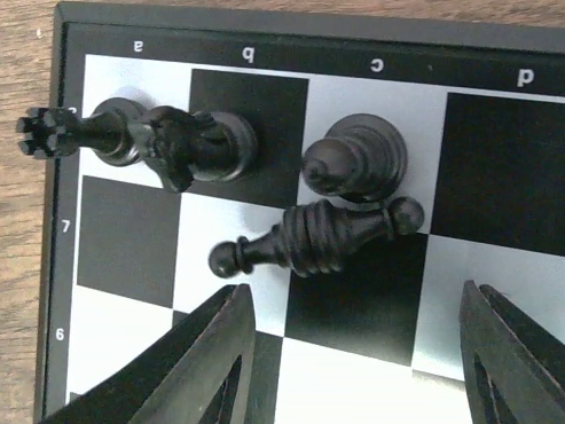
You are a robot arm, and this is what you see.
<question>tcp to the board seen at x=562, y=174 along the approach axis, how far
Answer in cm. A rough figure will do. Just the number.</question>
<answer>1</answer>
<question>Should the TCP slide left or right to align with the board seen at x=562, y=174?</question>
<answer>right</answer>
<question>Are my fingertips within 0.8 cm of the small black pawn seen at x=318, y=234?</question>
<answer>no</answer>
